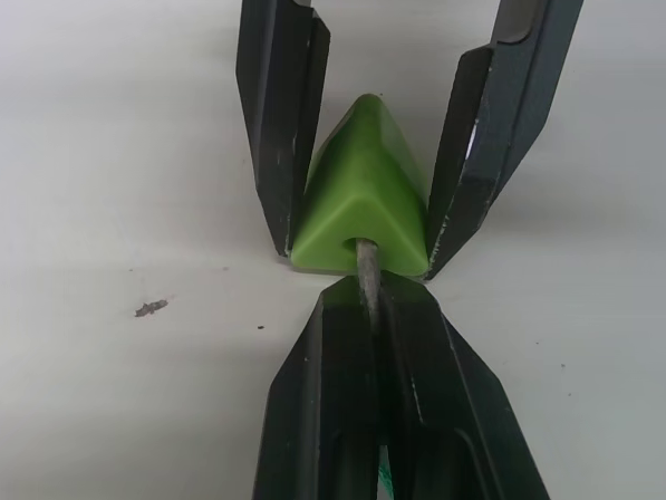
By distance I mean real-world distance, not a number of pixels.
Euclidean the point at (x=213, y=445)–the point at (x=412, y=387)	4.8cm.
camera-to-point at (x=115, y=461) distance	8.6cm.
distance the point at (x=202, y=210) to the point at (x=203, y=380)	4.3cm.
depth of the point at (x=213, y=445)	8.7cm.
the point at (x=115, y=461) → the point at (x=154, y=315) length	3.1cm.
